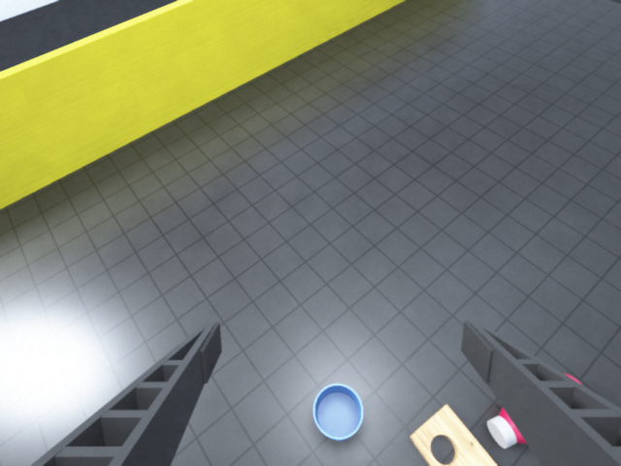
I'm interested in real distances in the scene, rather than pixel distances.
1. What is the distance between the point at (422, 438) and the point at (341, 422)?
3.8 inches
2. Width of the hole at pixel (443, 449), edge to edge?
1.2 inches
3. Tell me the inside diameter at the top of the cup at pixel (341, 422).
2.1 inches
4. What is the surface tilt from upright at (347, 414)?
90°
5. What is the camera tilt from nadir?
33°
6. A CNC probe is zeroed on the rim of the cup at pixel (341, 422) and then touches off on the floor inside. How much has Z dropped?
2.0 inches
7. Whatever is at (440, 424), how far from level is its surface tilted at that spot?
0°
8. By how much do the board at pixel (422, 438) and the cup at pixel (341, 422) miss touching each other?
2.4 inches
